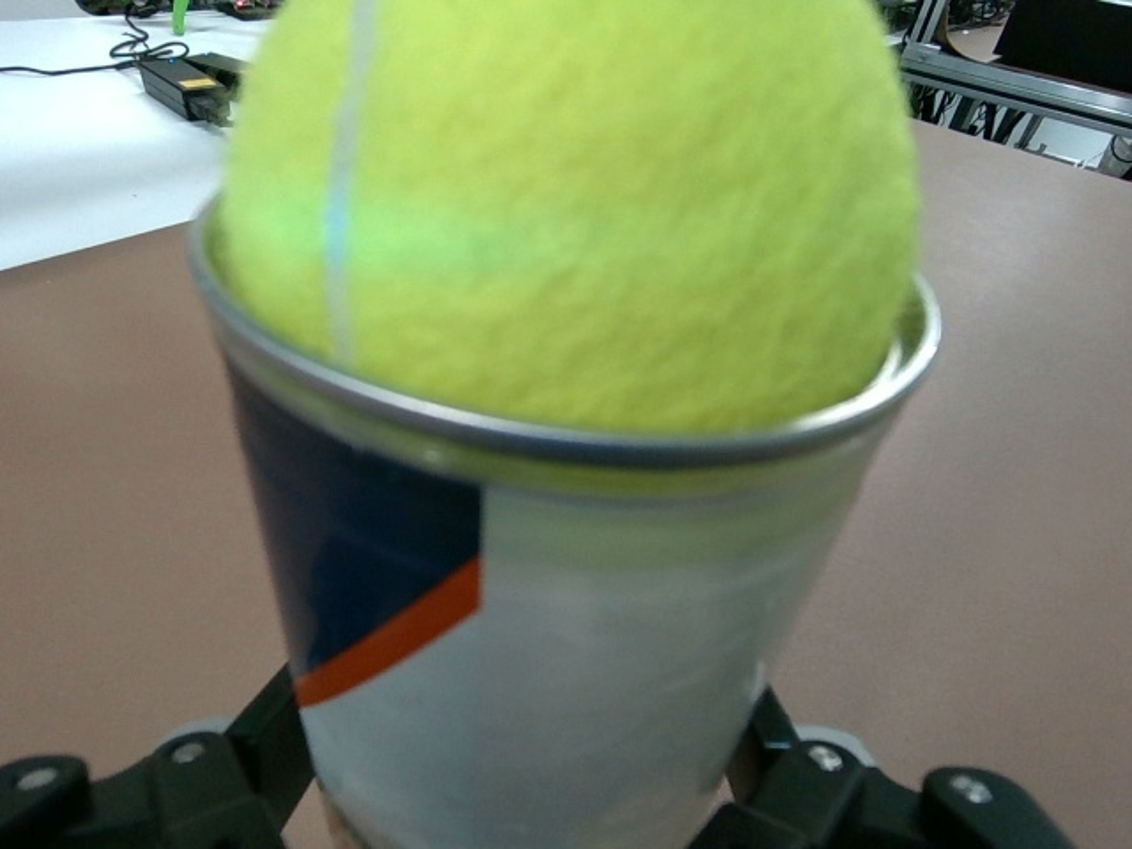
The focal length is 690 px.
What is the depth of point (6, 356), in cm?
36.5
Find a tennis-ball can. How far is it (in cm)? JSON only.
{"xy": [536, 618], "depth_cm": 7.5}
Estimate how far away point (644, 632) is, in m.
0.079
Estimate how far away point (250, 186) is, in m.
0.069
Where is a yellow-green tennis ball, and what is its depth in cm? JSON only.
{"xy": [579, 213], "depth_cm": 6.2}
